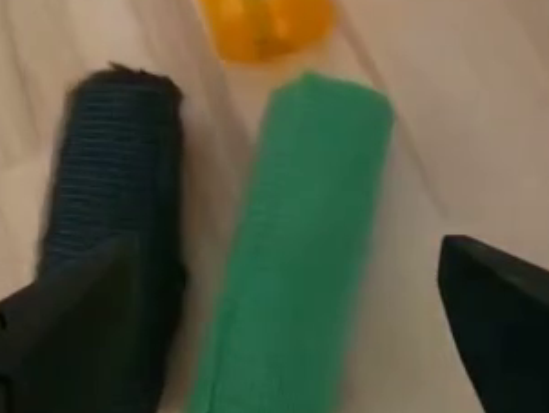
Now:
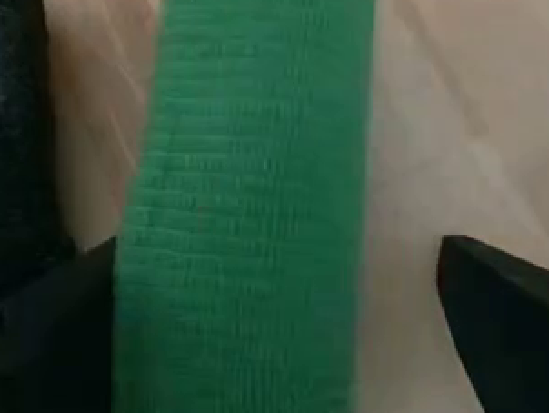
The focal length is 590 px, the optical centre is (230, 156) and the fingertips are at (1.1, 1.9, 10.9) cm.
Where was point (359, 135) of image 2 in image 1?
[372, 219]
